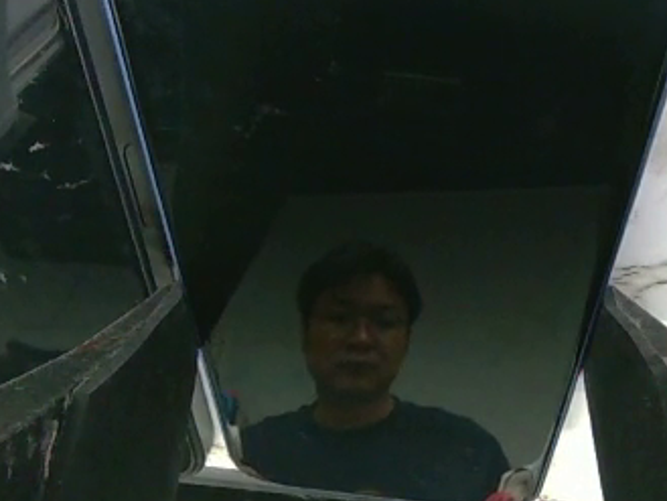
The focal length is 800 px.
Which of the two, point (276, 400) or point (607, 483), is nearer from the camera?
point (607, 483)

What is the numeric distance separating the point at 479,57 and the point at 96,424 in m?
0.067

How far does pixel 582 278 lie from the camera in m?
0.128

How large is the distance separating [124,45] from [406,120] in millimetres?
40

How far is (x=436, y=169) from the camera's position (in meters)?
0.117

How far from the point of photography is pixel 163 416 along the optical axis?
12.8cm

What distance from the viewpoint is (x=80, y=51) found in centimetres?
12.8

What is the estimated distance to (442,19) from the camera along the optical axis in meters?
0.100

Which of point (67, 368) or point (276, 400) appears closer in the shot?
point (67, 368)

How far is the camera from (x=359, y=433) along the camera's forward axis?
16.9cm

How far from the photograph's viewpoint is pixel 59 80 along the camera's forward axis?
0.133 m

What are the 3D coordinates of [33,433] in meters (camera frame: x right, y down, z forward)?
(-0.031, 0.019, 0.089)

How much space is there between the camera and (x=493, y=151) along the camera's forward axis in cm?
11.3

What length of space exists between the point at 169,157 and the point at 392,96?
0.122 ft

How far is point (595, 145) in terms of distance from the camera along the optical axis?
109 mm

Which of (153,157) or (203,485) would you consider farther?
(203,485)

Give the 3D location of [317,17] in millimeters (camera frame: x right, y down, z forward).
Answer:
(-2, -30, 103)

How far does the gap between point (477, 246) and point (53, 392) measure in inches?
2.54

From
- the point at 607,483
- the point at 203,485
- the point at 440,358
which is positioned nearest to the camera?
the point at 607,483

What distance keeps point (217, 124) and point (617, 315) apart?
2.67 inches

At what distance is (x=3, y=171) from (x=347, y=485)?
98mm

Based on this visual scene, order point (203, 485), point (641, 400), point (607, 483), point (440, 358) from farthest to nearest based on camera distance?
point (203, 485) → point (440, 358) → point (607, 483) → point (641, 400)

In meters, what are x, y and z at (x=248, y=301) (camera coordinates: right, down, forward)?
(-0.015, 0.009, 0.146)
